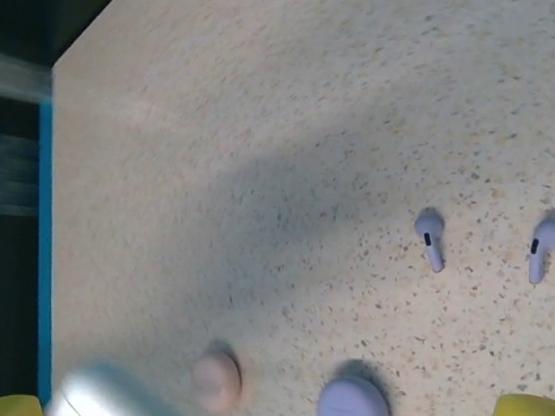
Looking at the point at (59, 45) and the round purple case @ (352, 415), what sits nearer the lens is the round purple case @ (352, 415).
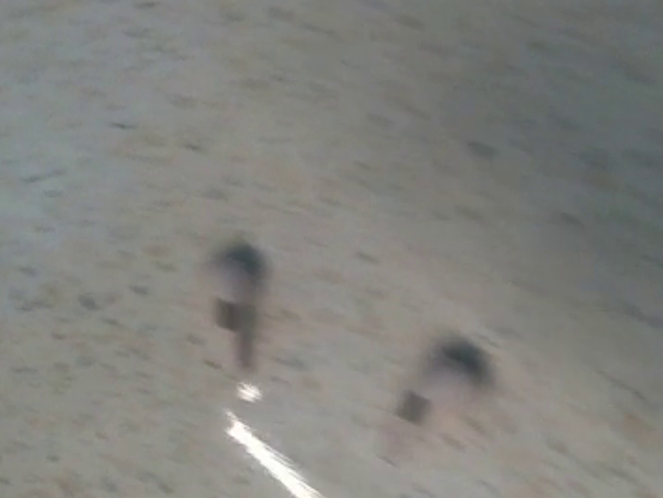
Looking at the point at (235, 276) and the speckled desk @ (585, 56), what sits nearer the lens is the speckled desk @ (585, 56).
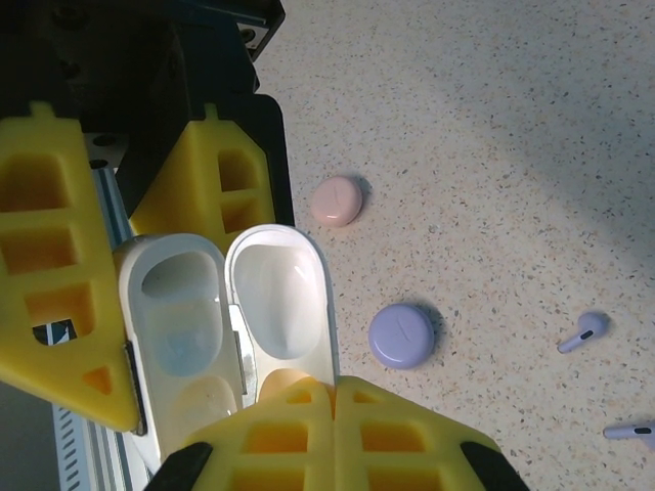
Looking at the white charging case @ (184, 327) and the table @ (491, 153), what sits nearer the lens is the white charging case.
